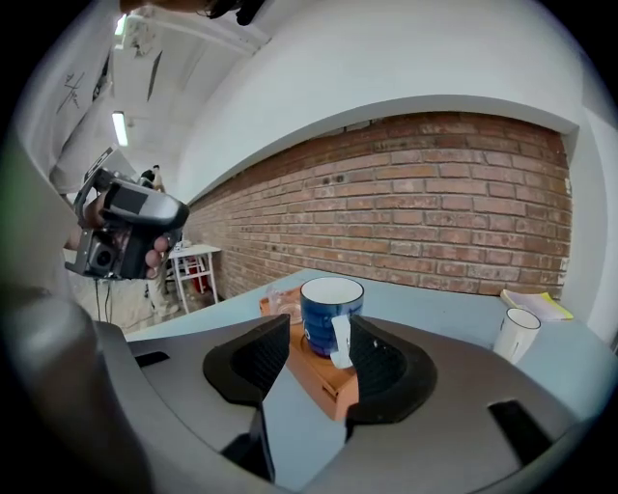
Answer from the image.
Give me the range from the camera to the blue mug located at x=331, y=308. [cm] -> 13.8cm.
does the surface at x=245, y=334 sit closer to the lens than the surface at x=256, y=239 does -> Yes.
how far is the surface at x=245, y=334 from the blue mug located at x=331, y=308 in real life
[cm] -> 8.9cm.
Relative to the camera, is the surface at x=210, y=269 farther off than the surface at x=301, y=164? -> Yes.
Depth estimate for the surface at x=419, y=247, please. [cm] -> 46.5cm.
